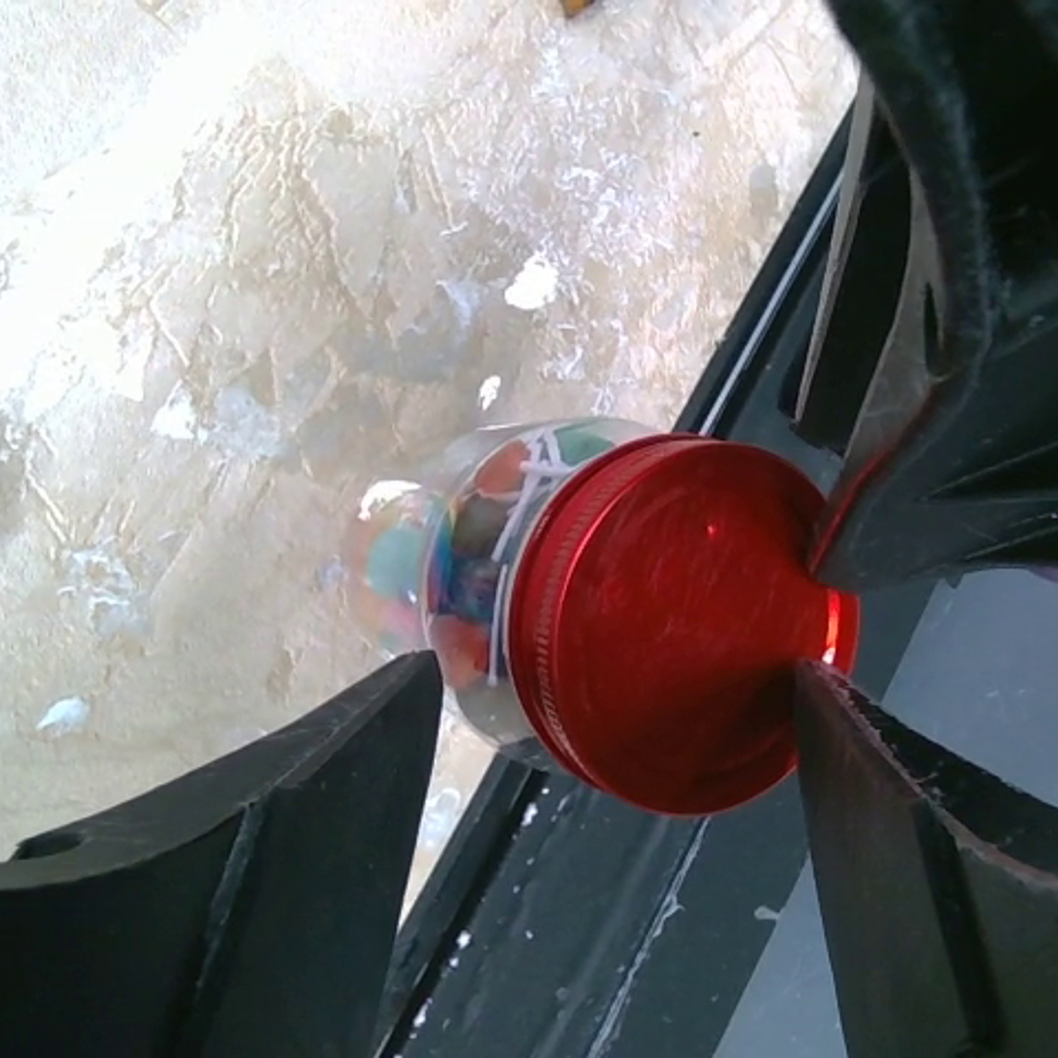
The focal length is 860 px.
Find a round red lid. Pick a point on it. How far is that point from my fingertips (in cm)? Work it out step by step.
Where the fingertips would meet: pixel (612, 678), depth: about 14.8 cm
Round red lid: pixel (668, 605), depth: about 13.4 cm
Ahead = object depth - fingertip depth = 13.4 - 14.8 = -1.4 cm
Right of the fingertips: about 1.0 cm
Down from the fingertips: about -1.4 cm
Total distance = sqrt(ahead^2 + right^2 + down^2) = sqrt((-1.4)^2 + 1.0^2 + (-1.4)^2) = 2.2 cm
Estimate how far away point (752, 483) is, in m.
0.140
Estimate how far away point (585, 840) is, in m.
0.278
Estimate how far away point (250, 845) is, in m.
0.078
